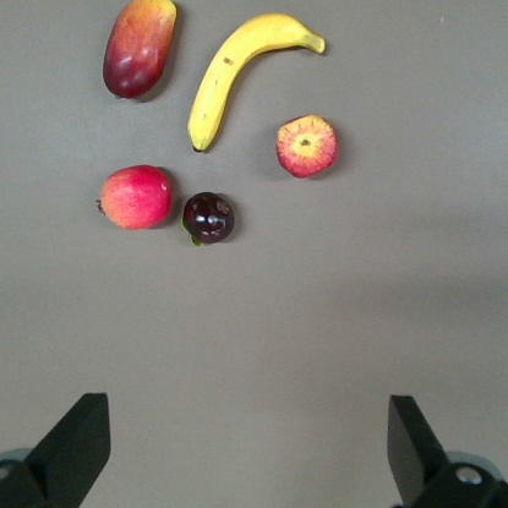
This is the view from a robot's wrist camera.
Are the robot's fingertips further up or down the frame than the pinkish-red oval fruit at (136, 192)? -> Down
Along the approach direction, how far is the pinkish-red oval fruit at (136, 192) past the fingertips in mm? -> About 366 mm
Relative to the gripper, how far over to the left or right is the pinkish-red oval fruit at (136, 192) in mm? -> Left 146 mm
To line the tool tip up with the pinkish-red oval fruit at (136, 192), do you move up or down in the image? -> Up
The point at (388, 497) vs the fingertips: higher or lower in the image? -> Lower
